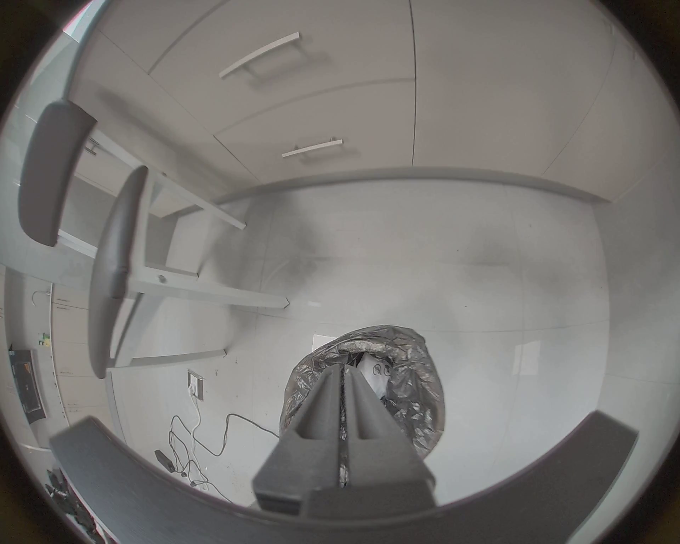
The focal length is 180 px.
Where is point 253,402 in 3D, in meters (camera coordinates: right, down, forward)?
(-0.297, 0.444, 0.511)

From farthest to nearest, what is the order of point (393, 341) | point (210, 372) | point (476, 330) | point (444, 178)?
point (210, 372), point (444, 178), point (476, 330), point (393, 341)

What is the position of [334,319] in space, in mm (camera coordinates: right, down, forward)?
(-14, 131, 501)

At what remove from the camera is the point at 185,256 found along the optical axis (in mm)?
761

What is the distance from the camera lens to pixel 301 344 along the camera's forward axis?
1.678ft

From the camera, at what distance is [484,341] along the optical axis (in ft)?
1.254

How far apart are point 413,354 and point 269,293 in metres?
0.488

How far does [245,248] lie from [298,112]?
506mm

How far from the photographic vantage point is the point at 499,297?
0.392m

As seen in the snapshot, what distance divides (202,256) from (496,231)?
1.121 m

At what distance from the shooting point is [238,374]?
547 millimetres

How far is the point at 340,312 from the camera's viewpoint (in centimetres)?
50.1

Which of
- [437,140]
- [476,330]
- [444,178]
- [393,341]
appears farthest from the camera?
[444,178]

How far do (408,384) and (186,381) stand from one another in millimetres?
958

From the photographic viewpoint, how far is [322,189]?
1.984 feet

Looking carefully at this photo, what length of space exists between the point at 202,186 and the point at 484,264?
3.102 feet

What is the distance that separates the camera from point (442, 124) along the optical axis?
27.3 centimetres

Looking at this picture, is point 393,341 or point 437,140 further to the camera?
point 437,140

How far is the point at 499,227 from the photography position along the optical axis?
0.422m

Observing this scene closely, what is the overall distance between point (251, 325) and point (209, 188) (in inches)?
20.39

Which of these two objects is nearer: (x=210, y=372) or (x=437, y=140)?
(x=437, y=140)

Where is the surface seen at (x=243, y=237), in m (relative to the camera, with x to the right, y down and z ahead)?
(-0.378, -0.135, 0.662)

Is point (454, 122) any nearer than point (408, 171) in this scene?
Yes
